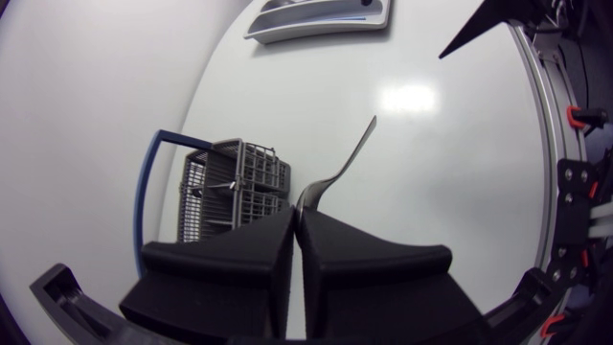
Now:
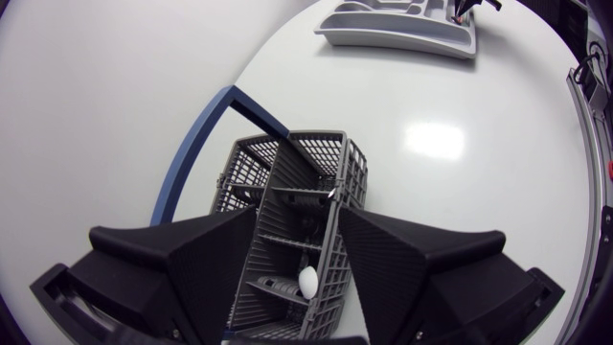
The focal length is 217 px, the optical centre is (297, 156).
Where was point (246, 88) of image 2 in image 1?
[200, 100]
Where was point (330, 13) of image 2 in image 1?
[257, 15]
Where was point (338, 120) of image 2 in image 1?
[269, 115]
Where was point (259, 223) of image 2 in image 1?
[204, 213]
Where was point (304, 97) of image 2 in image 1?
[244, 99]
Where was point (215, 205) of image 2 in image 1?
[180, 206]
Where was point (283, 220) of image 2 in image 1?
[224, 207]
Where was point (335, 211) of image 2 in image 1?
[238, 197]
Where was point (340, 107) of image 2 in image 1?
[270, 104]
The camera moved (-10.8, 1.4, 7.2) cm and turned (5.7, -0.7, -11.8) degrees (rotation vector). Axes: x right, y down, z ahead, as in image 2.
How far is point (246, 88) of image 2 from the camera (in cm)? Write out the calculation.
In image 1: (200, 100)
Lens distortion: too large to triangulate
Estimated depth: about 56.4 cm
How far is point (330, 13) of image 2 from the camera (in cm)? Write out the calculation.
In image 1: (257, 15)
Lens distortion: too large to triangulate
Estimated depth: about 45.6 cm
